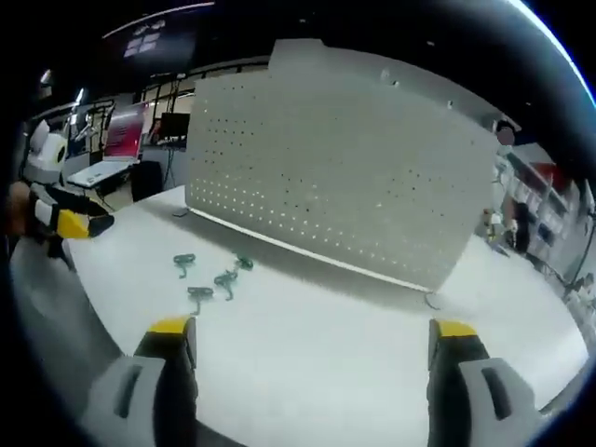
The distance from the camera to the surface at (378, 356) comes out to twenty-three centimetres.
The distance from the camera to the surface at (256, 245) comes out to forty-three centimetres.
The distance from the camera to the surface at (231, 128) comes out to thirty-seven centimetres.
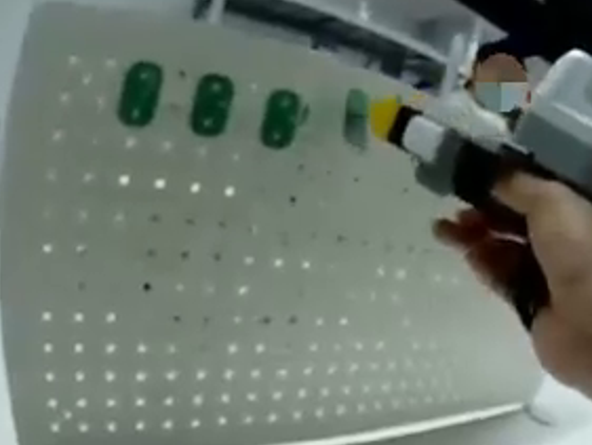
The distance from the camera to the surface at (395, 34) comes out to two hundred forty-six centimetres.
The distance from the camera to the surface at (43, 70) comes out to twenty-five centimetres.
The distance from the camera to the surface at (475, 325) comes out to forty-nine centimetres.
